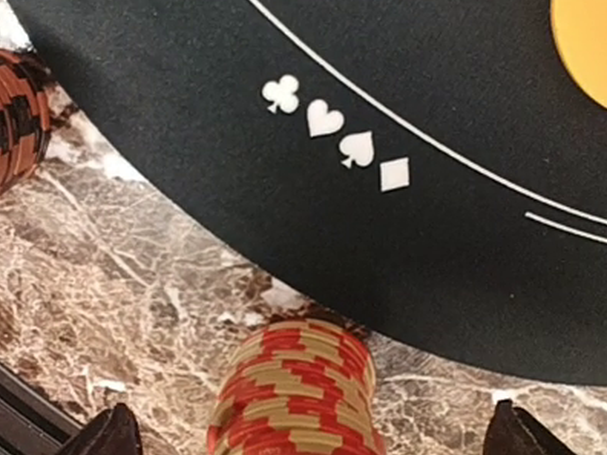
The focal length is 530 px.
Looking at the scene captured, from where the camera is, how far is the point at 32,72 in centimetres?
12.2

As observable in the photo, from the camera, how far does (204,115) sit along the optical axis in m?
0.12

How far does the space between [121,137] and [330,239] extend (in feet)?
0.19

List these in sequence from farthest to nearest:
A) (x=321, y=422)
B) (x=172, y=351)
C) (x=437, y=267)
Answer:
(x=172, y=351) → (x=437, y=267) → (x=321, y=422)

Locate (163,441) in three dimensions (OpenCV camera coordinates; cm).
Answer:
(-4.7, 7.3, 16.5)

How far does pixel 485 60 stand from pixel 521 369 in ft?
0.29

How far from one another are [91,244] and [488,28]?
11.8 centimetres

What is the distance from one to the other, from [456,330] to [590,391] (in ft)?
0.18

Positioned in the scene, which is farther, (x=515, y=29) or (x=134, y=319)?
(x=134, y=319)

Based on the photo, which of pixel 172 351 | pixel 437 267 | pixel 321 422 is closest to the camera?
pixel 321 422

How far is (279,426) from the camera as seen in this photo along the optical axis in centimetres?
10.1

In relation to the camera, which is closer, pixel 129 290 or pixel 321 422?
pixel 321 422

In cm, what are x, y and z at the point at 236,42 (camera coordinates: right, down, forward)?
(-1.5, -4.2, 11.4)

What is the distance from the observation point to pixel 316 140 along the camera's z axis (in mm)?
121

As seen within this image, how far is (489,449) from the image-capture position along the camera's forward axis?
97 mm

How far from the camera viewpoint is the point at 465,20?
0.11m

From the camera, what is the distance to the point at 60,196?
0.14m

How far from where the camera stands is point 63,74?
0.12m

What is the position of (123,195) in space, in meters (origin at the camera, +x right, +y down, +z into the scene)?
(-0.048, -0.008, 0.133)

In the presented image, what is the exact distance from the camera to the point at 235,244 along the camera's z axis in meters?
0.13

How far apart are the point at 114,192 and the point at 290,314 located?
57mm

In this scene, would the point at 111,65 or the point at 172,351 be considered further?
the point at 172,351

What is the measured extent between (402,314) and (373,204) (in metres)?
0.03
